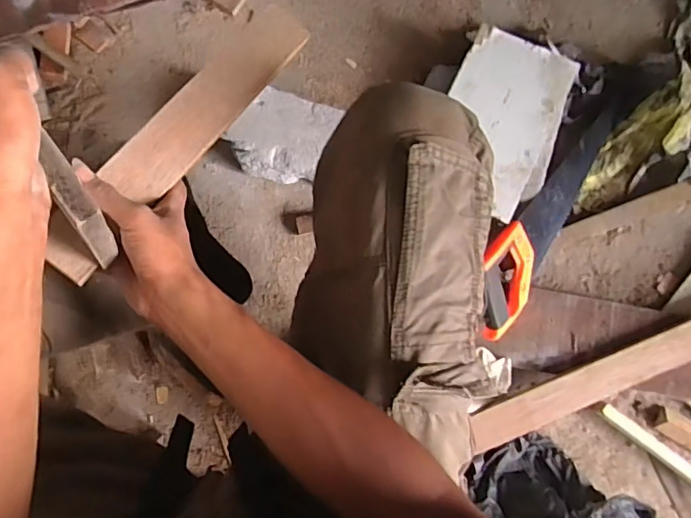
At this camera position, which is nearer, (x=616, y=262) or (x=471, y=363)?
(x=471, y=363)

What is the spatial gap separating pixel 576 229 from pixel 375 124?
1.615 ft

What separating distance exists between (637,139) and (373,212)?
58.1 centimetres

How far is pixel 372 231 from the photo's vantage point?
42.1cm

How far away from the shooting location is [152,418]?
72.9 centimetres

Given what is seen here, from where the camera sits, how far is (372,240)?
1.380 feet

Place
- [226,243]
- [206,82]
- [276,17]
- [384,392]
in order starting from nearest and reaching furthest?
[384,392], [206,82], [276,17], [226,243]

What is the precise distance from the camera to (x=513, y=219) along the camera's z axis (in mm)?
730

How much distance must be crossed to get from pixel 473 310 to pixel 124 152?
1.080 ft

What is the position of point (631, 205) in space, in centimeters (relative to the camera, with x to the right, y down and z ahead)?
(42.6, -8.0, 81.5)

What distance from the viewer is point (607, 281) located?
82.5 cm

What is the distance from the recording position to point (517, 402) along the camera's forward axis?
76.6 cm

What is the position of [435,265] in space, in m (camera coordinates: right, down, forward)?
(0.070, 0.005, 0.416)

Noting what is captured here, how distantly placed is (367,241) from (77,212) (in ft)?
0.722

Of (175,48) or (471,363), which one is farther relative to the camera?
(175,48)

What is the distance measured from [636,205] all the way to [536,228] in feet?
0.577

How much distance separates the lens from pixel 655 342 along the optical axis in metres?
0.791

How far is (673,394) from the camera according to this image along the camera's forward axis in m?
0.792

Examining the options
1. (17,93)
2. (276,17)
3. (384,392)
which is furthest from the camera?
(276,17)

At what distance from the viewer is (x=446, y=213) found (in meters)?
0.418

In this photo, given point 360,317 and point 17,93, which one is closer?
point 17,93

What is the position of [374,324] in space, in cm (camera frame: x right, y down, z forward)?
(2.3, 5.3, 41.8)

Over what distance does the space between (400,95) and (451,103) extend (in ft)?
0.172
